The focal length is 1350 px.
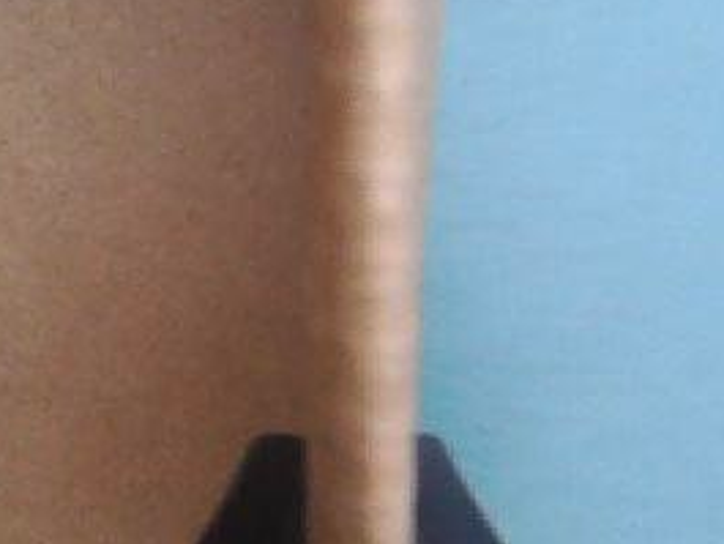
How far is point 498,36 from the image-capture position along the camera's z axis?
0.972 feet

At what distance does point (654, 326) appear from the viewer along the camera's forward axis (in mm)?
300

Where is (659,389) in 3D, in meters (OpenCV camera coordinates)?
(0.065, 0.026, 0.300)

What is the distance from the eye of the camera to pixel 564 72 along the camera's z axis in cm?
29.7

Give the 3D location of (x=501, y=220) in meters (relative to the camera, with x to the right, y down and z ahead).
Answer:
(0.031, -0.012, 0.298)

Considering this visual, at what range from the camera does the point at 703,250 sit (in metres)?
0.300

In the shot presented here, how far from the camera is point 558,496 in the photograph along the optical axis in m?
0.300

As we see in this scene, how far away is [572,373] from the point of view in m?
0.299

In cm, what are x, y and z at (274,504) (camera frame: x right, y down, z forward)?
(-0.7, 1.8, 10.5)

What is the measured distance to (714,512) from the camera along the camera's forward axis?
0.989ft

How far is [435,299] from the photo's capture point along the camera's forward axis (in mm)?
297

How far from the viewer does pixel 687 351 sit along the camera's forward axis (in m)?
0.300
